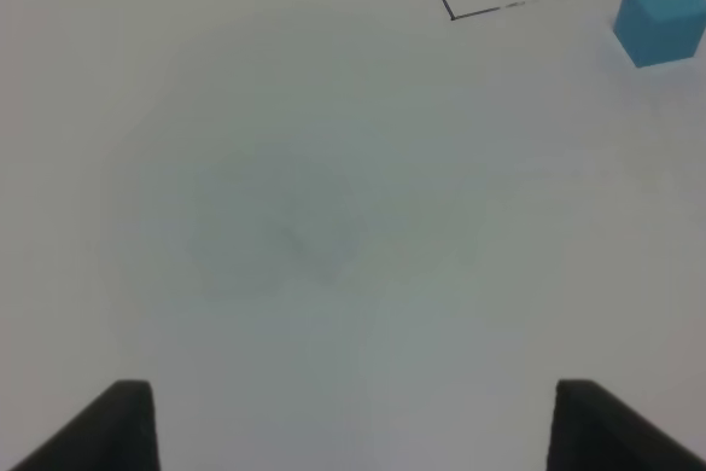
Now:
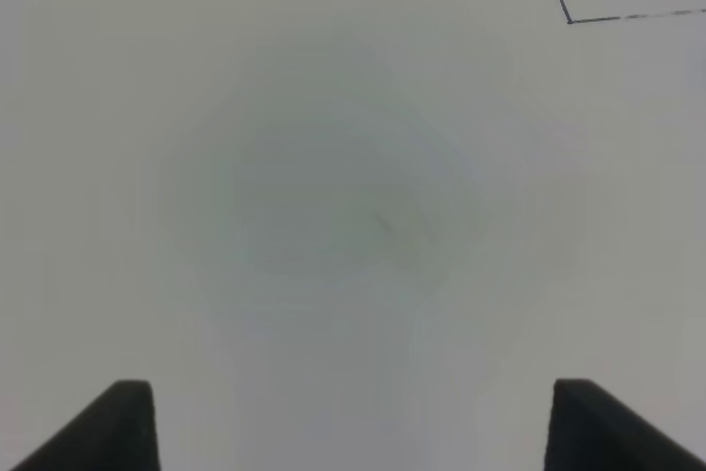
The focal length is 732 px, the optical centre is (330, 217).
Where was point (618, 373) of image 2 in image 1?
[534, 352]
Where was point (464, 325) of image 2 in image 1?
[383, 328]
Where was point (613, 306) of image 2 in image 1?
[523, 287]
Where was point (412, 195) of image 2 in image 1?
[319, 206]
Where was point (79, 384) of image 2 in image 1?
[0, 449]
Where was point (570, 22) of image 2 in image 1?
[453, 18]
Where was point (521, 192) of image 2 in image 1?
[425, 189]
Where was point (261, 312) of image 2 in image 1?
[181, 346]
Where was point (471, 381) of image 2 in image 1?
[396, 382]
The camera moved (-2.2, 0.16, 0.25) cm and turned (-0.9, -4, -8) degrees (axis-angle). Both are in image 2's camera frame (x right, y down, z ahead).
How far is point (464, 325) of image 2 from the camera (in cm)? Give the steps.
In image 1: (383, 328)
Lens distortion: small
With the camera's turn undone = (383, 328) rotated by (0.9, 4, 8) degrees = (419, 327)
Shift in x = 419 − 464 = -45 px
Pixels from centre = 419 − 330 = 89 px
Depth = (focal length × move right − pixels from centre × move ahead) / shift = (732 × (-2.2) − 89 × 0.25) / (-45) = (-1610.4 − 22.25) / (-45) = -1632.65 / (-45) = 36.3 cm
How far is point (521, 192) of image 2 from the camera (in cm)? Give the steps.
In image 1: (425, 189)
Lens distortion: small
With the camera's turn undone = (425, 189) rotated by (0.9, 4, 8) degrees = (481, 194)
Shift in x = 481 − 521 = -40 px
Pixels from centre = 481 − 330 = 151 px
Depth = (focal length × move right − pixels from centre × move ahead) / shift = (732 × (-2.2) − 151 × 0.25) / (-40) = (-1610.4 − 37.75) / (-40) = -1648.15 / (-40) = 41.2 cm
